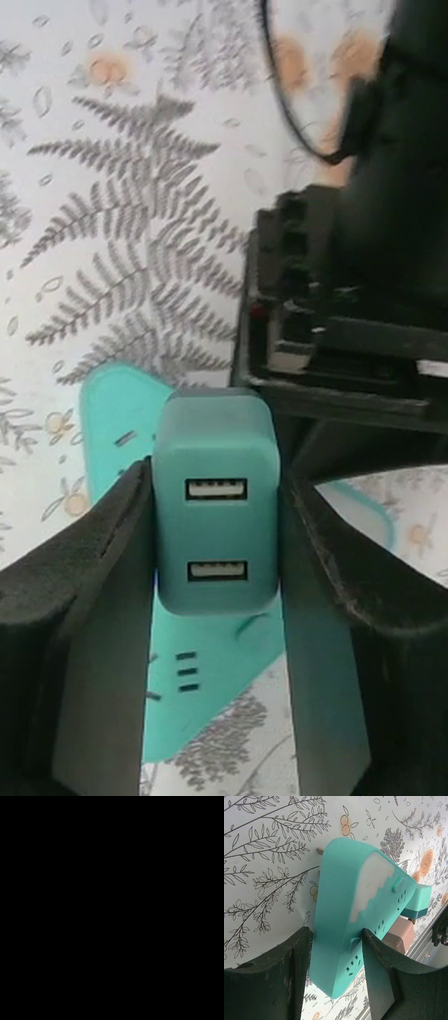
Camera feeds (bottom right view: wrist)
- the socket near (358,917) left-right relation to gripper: right
